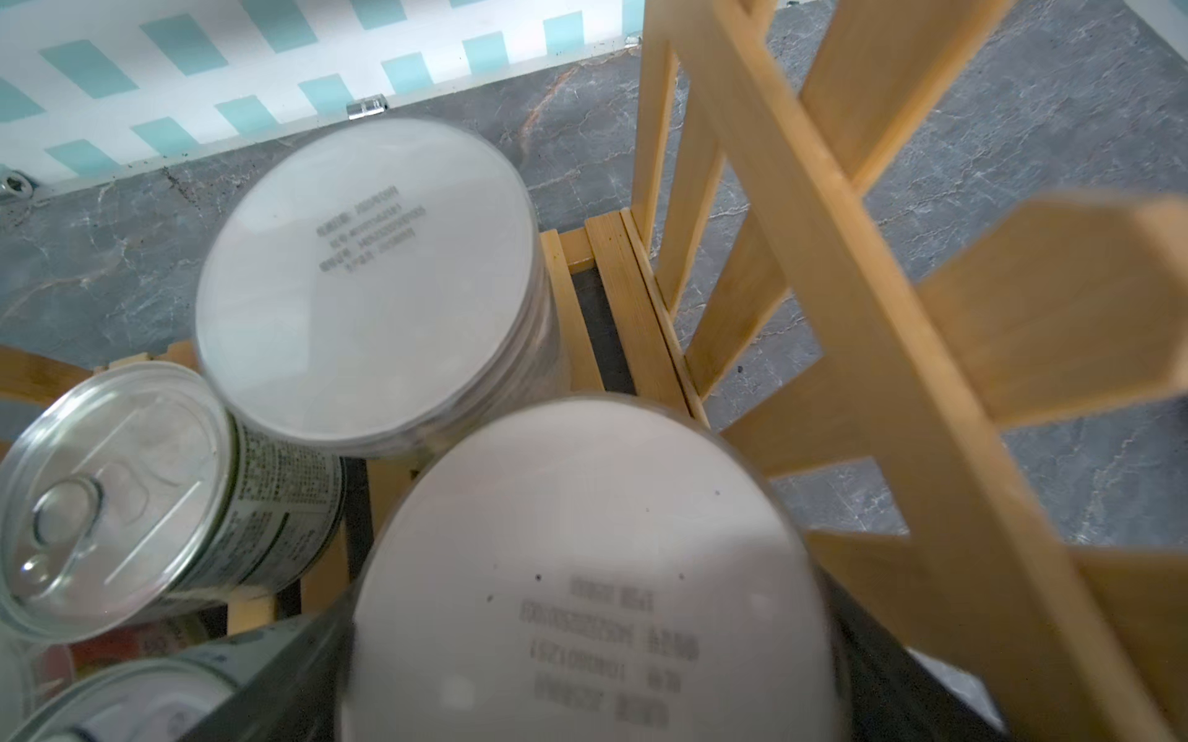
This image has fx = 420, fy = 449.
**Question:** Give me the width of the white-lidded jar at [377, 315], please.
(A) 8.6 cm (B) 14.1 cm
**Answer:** A

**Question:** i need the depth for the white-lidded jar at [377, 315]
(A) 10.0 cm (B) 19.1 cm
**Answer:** A

